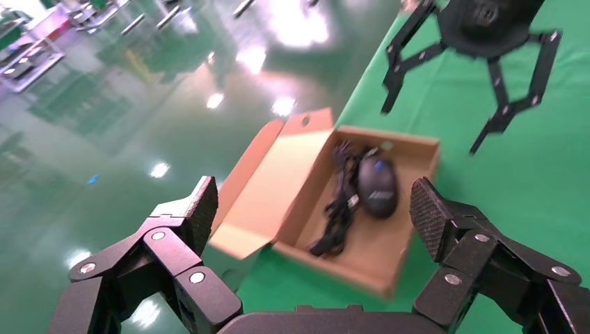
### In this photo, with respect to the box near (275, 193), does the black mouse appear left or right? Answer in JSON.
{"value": "right"}

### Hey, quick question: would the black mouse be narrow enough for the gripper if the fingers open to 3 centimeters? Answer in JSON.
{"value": false}

